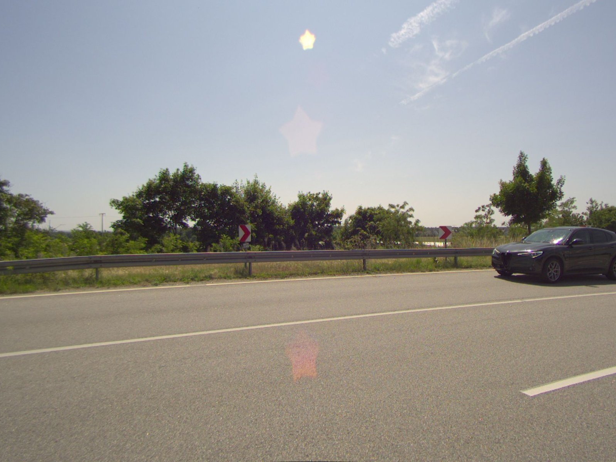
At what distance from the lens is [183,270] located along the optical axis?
10.7 meters

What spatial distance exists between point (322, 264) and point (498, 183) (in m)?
20.3

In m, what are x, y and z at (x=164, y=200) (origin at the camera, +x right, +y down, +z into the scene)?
(-10.46, -2.14, 28.01)

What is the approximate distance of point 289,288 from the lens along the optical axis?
29.0 feet

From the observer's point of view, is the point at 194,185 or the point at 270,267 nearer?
the point at 270,267

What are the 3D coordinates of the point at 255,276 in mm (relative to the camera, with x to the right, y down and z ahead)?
(-1512, 1256, 11001)

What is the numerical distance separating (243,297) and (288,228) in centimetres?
2368

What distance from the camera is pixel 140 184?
90.6 ft

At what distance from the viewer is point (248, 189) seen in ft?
103

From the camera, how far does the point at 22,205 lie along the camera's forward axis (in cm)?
2051

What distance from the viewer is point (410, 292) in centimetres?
875

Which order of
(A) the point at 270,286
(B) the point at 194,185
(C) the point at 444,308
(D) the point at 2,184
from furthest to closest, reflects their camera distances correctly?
(B) the point at 194,185 → (D) the point at 2,184 → (A) the point at 270,286 → (C) the point at 444,308

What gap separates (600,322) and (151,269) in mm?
11318

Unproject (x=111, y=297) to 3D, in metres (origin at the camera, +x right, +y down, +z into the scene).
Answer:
(-3.95, 1.27, 7.71)

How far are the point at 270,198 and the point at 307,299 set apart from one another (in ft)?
79.7

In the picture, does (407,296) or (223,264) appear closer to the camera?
(407,296)

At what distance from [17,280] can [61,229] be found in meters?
14.7

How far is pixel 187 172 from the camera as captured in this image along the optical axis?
28064 mm

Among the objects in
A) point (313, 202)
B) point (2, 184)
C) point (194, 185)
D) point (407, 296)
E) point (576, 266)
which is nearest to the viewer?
point (407, 296)

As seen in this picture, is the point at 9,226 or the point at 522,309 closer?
the point at 522,309

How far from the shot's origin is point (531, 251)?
453 inches

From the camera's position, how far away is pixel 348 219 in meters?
39.0

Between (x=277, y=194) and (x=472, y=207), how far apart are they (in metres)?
23.2
